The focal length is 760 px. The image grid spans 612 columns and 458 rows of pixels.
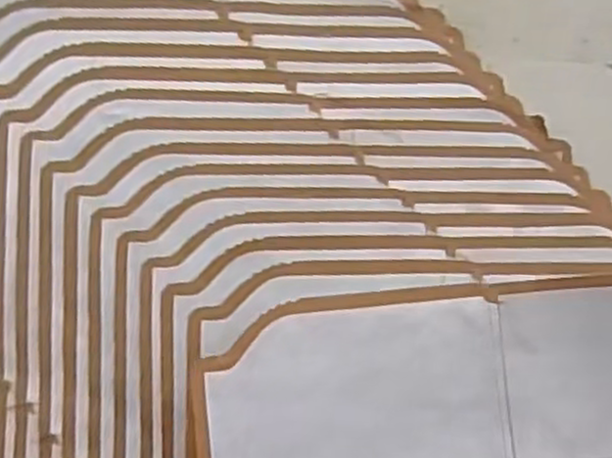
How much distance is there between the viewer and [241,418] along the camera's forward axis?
0.49 meters

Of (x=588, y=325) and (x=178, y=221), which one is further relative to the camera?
(x=178, y=221)

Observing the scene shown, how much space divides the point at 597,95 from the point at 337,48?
0.21 m

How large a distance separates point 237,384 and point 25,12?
33.8cm

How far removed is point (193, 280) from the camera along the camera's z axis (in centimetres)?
56.5

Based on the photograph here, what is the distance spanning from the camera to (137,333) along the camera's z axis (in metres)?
0.56

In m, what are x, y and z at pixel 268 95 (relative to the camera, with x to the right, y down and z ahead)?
(-0.026, -0.100, 0.599)

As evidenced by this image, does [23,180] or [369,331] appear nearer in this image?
[369,331]

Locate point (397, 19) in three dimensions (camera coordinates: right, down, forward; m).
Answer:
(0.074, -0.164, 0.618)

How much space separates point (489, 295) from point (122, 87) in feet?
1.03

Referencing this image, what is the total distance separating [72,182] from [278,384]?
8.55 inches

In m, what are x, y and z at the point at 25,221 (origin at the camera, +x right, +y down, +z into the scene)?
(-0.202, -0.003, 0.583)

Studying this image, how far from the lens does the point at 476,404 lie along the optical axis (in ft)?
1.69

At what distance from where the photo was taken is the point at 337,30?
61.8cm

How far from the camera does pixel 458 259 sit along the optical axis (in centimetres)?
56.7

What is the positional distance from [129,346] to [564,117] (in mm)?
382

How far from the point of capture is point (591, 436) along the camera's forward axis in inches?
19.99

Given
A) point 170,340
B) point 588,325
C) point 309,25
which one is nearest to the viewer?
point 588,325

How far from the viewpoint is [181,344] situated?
0.56 m

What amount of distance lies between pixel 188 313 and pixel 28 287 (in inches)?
4.58

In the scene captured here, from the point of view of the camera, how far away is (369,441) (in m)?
0.51

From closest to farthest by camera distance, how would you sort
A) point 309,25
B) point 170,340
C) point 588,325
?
point 588,325 → point 170,340 → point 309,25

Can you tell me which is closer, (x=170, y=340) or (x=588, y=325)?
(x=588, y=325)
